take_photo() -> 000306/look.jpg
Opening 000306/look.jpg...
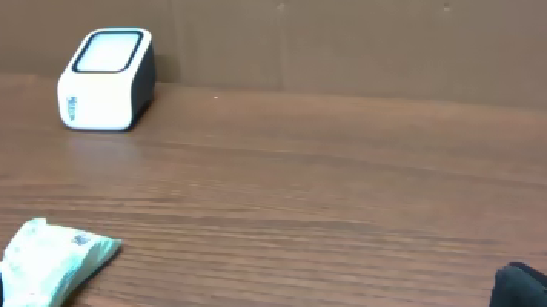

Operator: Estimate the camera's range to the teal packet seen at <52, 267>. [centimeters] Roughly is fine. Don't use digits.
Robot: Thirty-four centimetres.
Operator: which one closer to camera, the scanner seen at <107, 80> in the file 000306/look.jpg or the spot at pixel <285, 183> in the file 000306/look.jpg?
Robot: The spot at pixel <285, 183> in the file 000306/look.jpg.
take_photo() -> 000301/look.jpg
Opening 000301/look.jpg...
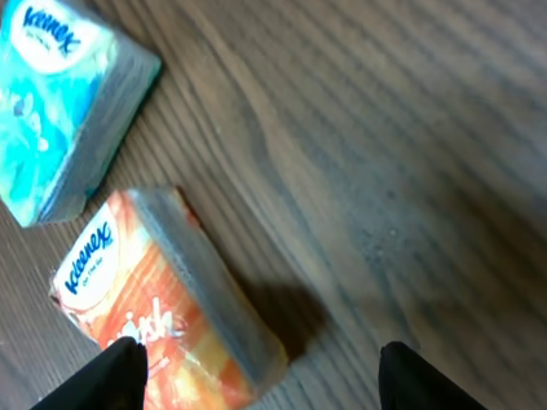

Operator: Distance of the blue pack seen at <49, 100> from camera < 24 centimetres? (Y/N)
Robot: Y.
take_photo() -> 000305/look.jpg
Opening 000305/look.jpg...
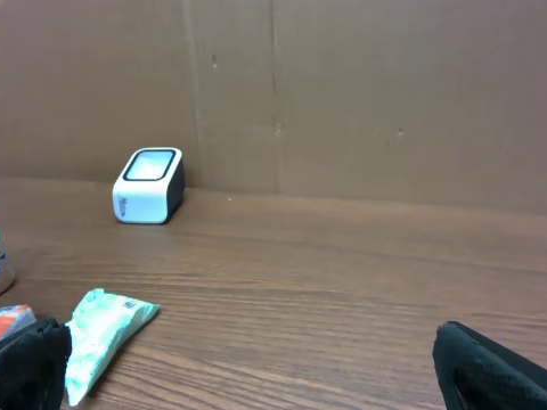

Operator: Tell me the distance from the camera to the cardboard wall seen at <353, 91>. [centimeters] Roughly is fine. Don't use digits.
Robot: Fifty-six centimetres.
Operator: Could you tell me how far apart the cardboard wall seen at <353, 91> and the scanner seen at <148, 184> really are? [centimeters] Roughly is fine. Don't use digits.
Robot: Thirty-four centimetres.
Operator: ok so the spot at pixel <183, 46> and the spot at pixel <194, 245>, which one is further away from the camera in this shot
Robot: The spot at pixel <183, 46>.
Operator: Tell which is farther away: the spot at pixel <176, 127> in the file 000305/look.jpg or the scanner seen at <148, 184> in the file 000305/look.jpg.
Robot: The spot at pixel <176, 127> in the file 000305/look.jpg.
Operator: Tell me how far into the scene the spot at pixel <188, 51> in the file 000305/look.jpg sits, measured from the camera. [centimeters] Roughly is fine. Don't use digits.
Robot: Sixty centimetres.
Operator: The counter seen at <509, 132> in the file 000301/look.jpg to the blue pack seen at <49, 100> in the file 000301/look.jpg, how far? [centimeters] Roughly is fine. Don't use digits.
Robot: Fourteen centimetres.
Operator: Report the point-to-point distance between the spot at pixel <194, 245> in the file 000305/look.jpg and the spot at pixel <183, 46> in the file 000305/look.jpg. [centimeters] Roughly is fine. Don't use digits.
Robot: Thirty-three centimetres.
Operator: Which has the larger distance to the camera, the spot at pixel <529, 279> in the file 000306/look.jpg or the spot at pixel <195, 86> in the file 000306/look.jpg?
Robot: The spot at pixel <195, 86> in the file 000306/look.jpg.
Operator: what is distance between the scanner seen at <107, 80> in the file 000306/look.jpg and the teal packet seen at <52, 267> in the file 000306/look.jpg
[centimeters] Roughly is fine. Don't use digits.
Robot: Twenty-seven centimetres.
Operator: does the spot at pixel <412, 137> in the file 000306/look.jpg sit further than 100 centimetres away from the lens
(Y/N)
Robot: N.
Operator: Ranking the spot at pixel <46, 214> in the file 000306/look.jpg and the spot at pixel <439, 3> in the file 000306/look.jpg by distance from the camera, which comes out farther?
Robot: The spot at pixel <439, 3> in the file 000306/look.jpg.
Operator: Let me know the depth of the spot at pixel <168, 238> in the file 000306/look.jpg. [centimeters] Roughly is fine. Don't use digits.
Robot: Forty-one centimetres.
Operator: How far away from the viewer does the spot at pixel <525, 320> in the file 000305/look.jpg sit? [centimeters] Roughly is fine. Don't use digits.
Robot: Thirty-six centimetres.
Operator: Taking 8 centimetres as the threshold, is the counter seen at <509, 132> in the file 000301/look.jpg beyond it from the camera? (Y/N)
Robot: Y.
